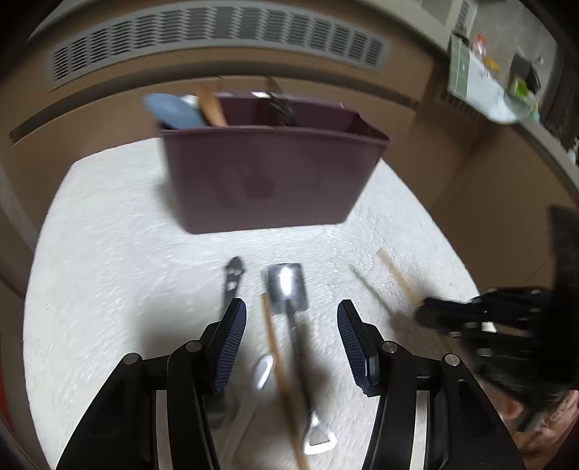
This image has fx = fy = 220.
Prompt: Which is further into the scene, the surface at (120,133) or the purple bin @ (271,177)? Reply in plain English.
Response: The surface at (120,133) is the more distant one.

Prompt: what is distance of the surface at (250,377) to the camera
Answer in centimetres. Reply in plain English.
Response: Looks like 13 centimetres.

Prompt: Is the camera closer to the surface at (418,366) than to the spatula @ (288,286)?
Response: Yes.

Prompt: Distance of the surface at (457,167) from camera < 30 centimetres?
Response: No.

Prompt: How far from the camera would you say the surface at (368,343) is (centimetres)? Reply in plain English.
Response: 8 centimetres, roughly.

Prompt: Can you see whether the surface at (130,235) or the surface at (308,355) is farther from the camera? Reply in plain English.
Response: The farther one is the surface at (130,235).

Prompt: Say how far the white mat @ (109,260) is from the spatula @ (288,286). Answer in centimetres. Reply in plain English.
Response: Somewhere around 17 centimetres.

